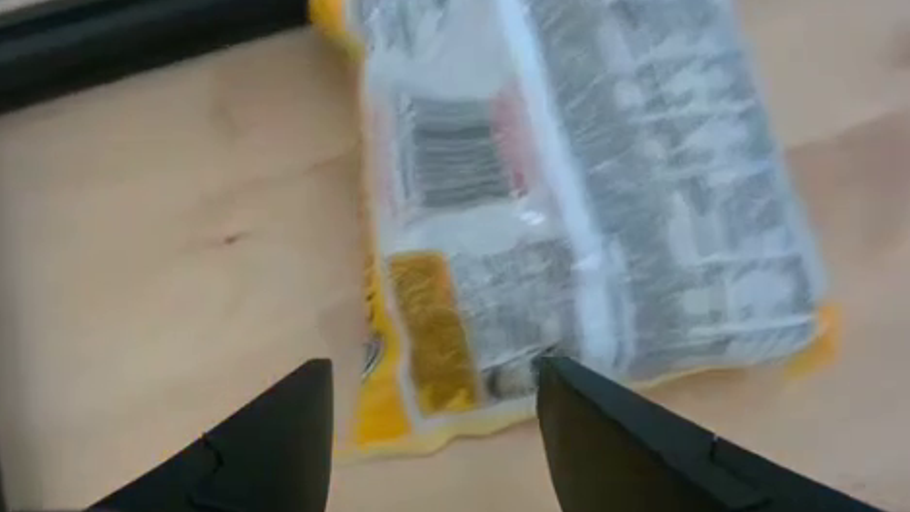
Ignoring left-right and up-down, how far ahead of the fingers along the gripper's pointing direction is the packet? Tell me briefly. Estimated 3.5 cm.
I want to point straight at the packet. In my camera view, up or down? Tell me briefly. Go up to aim at the packet.
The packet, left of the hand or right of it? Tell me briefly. right
